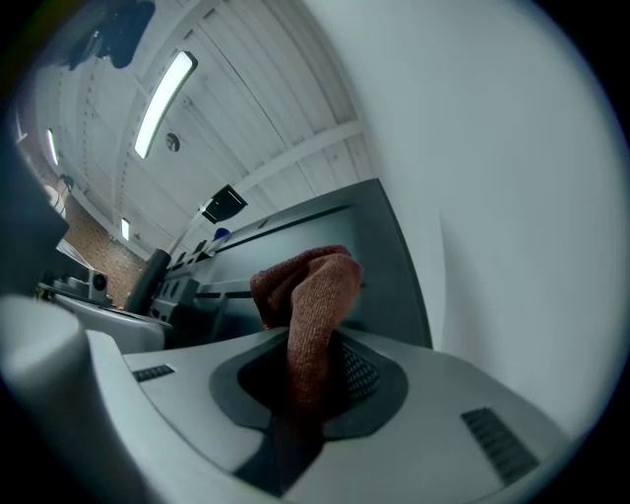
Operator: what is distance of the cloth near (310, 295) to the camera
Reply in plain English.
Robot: The range from the camera to the cloth near (310, 295) is 90 millimetres.
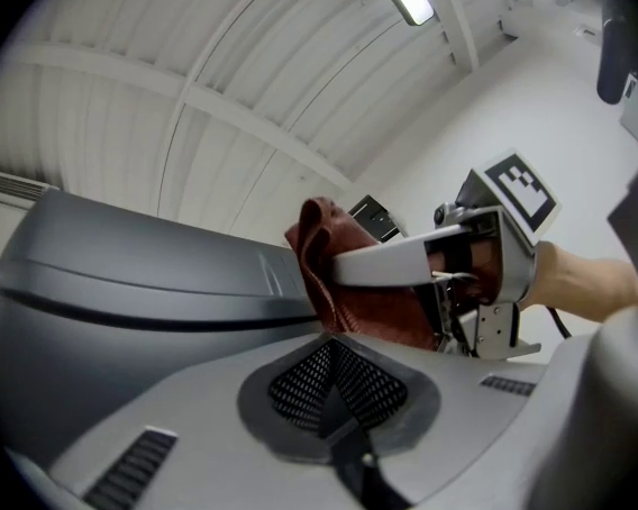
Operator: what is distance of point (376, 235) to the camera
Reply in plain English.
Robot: The range from the camera to point (376, 235) is 545 millimetres.
